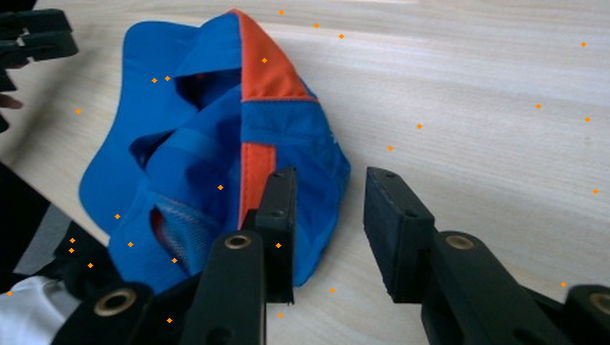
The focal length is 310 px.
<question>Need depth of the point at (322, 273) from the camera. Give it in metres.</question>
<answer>It's roughly 0.177 m from the lens.</answer>
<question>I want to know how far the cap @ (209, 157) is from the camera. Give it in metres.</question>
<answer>It's roughly 0.191 m from the lens.</answer>
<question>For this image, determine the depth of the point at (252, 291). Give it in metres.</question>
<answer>0.055 m or so.</answer>
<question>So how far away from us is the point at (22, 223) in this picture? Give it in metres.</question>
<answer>It's about 1.185 m away.</answer>
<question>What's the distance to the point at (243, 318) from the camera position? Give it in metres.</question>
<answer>Estimated at 0.049 m.</answer>
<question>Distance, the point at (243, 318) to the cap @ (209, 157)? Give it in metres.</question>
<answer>About 0.153 m apart.</answer>
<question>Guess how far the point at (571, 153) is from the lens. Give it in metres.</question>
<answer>0.142 m or so.</answer>
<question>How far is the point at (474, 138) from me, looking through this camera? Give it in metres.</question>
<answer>The point at (474, 138) sits about 0.161 m away.</answer>
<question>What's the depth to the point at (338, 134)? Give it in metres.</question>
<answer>Approximately 0.195 m.</answer>
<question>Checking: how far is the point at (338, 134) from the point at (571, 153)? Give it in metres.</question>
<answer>Approximately 0.115 m.</answer>
